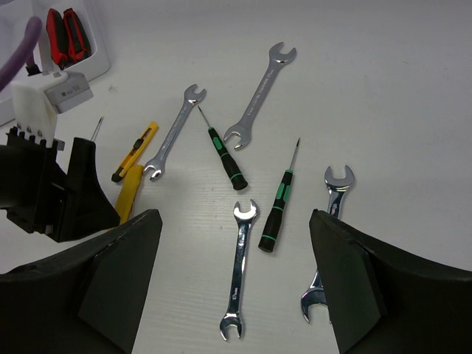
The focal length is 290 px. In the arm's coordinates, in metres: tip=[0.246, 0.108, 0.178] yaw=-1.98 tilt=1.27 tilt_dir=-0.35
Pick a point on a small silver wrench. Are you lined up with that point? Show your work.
Small silver wrench: pixel (240, 269)
Where the gripper would land if it went straight down: (270, 260)
Offset right in the image ≈ -0.033 m
Offset up in the image ≈ -0.009 m
Image right, in the arm's axes = (cos(yaw), sin(yaw)) = (cos(-1.98), sin(-1.98)) = (-0.398, -0.917)
Image up, in the arm's axes = (-sin(yaw), cos(yaw)) = (0.917, -0.398)
Move = offset right · image right + offset up · image up = -0.033 · (-0.398, -0.917) + (-0.009) · (0.917, -0.398) = (0.005, 0.034) m
Goal = tip + move = (0.246, 0.108) + (0.005, 0.034) = (0.251, 0.142) m
Distance to move = √(0.005² + 0.034²) = 0.034 m
Lined up (within 0.02 m)? 0.034 ≥ 0.02, so no
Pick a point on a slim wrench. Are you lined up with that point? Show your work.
Slim wrench: pixel (175, 129)
Where the gripper would land if it went straight down: (270, 260)
Offset right in the image ≈ -0.124 m
Offset up in the image ≈ 0.181 m
Image right, in the arm's axes = (cos(yaw), sin(yaw)) = (cos(-1.98), sin(-1.98)) = (-0.398, -0.917)
Image up, in the arm's axes = (-sin(yaw), cos(yaw)) = (0.917, -0.398)
Move = offset right · image right + offset up · image up = -0.124 · (-0.398, -0.917) + 0.181 · (0.917, -0.398) = (0.215, 0.042) m
Goal = tip + move = (0.246, 0.108) + (0.215, 0.042) = (0.461, 0.150) m
Distance to move = √(0.215² + 0.042²) = 0.219 m
Lined up (within 0.02 m)? 0.219 ≥ 0.02, so no
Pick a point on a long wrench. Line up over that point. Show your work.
Long wrench: pixel (262, 91)
Where the gripper would land if it went straight down: (270, 260)
Offset right in the image ≈ 0.000 m
Offset up in the image ≈ 0.223 m
Image right, in the arm's axes = (cos(yaw), sin(yaw)) = (cos(-1.98), sin(-1.98)) = (-0.398, -0.917)
Image up, in the arm's axes = (-sin(yaw), cos(yaw)) = (0.917, -0.398)
Move = offset right · image right + offset up · image up = 0.000 · (-0.398, -0.917) + 0.223 · (0.917, -0.398) = (0.204, -0.089) m
Goal = tip + move = (0.246, 0.108) + (0.204, -0.089) = (0.450, 0.019) m
Distance to move = √(0.204² + (-0.089)²) = 0.223 m
Already lined up (within 0.02 m)? 0.223 ≥ 0.02, so no
